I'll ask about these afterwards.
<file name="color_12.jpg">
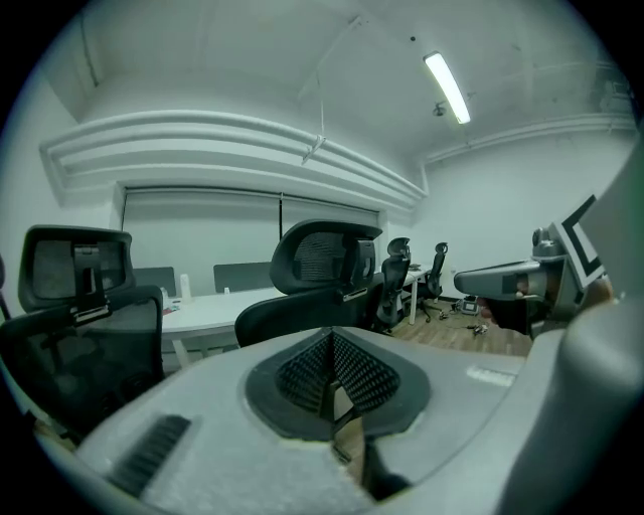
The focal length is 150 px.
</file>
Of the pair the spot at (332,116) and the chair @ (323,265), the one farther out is the spot at (332,116).
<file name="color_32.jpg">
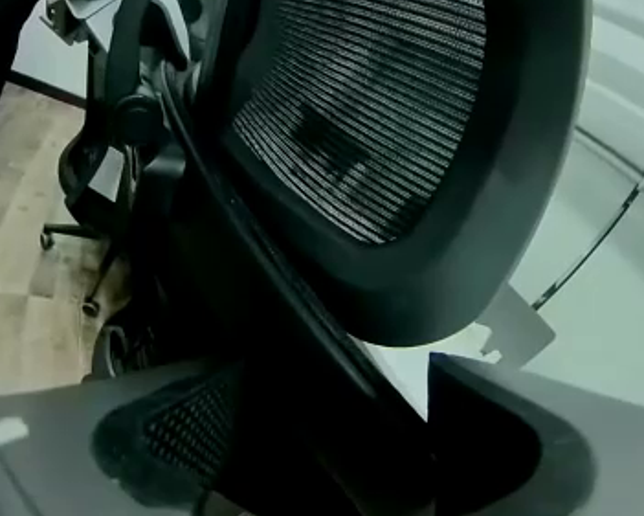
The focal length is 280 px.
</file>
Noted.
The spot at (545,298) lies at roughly 39 in from the camera.
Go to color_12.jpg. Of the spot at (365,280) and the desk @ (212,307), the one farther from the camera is the desk @ (212,307).
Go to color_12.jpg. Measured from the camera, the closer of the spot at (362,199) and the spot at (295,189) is the spot at (295,189).
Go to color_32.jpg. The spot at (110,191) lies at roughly 29 in from the camera.
